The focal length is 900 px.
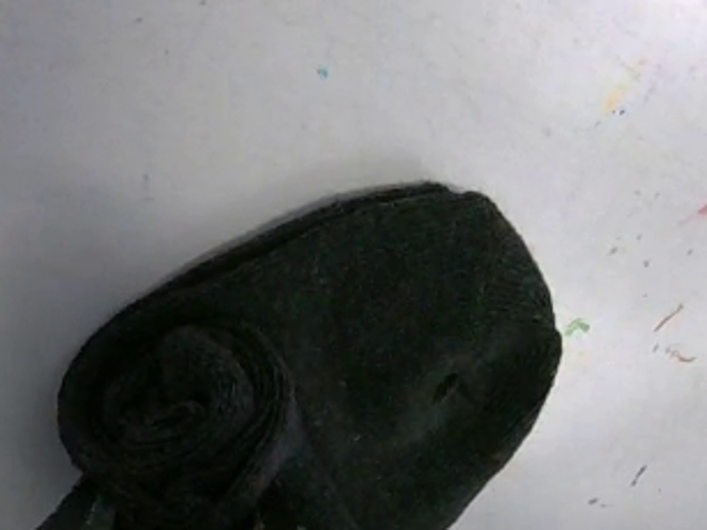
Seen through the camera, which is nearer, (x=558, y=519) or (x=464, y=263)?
(x=464, y=263)

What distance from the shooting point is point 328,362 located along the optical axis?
0.491 feet

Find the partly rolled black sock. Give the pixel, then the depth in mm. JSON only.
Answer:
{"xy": [413, 335], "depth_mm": 157}

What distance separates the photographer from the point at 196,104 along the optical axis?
0.429 feet

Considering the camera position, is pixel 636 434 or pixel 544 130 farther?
pixel 636 434

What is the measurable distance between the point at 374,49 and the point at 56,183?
0.174 ft

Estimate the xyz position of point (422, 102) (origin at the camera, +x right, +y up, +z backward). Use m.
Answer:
(0.011, 0.026, -0.154)

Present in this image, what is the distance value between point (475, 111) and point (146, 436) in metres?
0.079

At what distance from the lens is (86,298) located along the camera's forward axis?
0.436ft

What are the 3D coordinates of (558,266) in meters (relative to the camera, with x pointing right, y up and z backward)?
(0.041, -0.001, -0.192)

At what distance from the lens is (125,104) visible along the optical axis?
0.124 meters

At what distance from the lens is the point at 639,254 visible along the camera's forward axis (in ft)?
0.671

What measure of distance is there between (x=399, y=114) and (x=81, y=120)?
5.4cm

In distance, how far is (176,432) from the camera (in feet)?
0.412

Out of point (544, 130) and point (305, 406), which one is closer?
point (305, 406)

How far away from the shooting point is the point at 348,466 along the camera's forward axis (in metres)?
0.160

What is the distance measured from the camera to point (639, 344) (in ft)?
0.723

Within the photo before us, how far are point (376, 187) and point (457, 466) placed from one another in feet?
0.192
